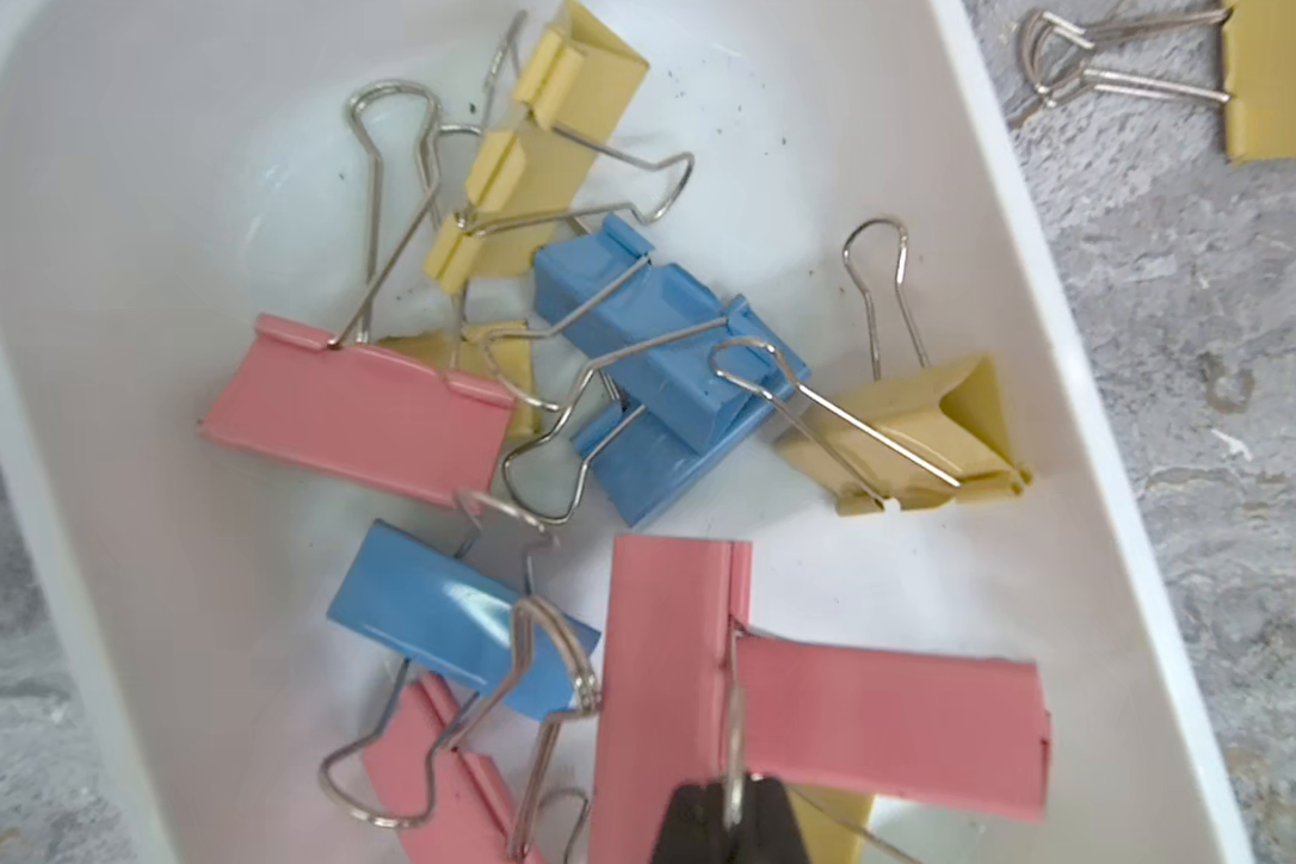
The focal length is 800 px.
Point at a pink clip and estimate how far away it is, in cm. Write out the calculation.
Pixel: (393, 423)
Endpoints: (233, 375), (499, 453)
Size in pixels = sqrt((499 - 233)**2 + (453 - 375)**2) = 277 px
Real size ~ 5.0 cm
Distance = focal length * real size / size in pixels = 800 * 5.0 / 277 = 14.4 cm
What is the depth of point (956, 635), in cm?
19.3
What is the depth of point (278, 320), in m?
0.152
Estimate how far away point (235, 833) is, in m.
0.133
